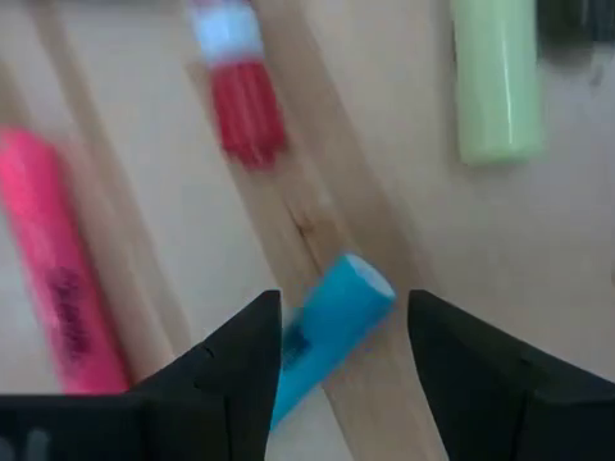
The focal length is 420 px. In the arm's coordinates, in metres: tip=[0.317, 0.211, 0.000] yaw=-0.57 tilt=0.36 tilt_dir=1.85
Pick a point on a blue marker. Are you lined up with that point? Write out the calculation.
Blue marker: at (323, 319)
Going straight down, the gripper lands at: (346, 304)
Offset right in the picture ≈ -0.006 m
Offset up in the picture ≈ -0.002 m
Picture right, in the arm's axes = (cos(yaw), sin(yaw)) = (cos(-0.57), sin(-0.57)) = (0.842, -0.540)
Picture up, in the arm's axes = (-sin(yaw), cos(yaw)) = (0.540, 0.842)
Move = offset right * picture right + offset up * picture up = -0.006 * (0.842, -0.540) + (-0.002) * (0.540, 0.842) = (-0.006, 0.002) m
New position = tip + move = (0.317, 0.211) + (-0.006, 0.002) = (0.311, 0.213) m
Distance to move = sqrt((-0.006)^2 + 0.002^2) = 0.006 m
Lined up (within 0.02 m)? 0.006 < 0.02, so yes
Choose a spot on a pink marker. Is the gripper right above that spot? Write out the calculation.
Pink marker: at (41, 261)
Going straight down, the gripper lands at: (346, 304)
Offset right in the picture ≈ -0.094 m
Offset up in the picture ≈ 0.008 m
Picture right, in the arm's axes = (cos(yaw), sin(yaw)) = (cos(-0.57), sin(-0.57)) = (0.842, -0.540)
Picture up, in the arm's axes = (-sin(yaw), cos(yaw)) = (0.540, 0.842)
Move = offset right * picture right + offset up * picture up = -0.094 * (0.842, -0.540) + 0.008 * (0.540, 0.842) = (-0.075, 0.057) m
New position = tip + move = (0.317, 0.211) + (-0.075, 0.057) = (0.242, 0.268) m
Distance to move = sqrt((-0.075)^2 + 0.057^2) = 0.094 m
Lined up (within 0.02 m)? 0.094 >= 0.02, so no
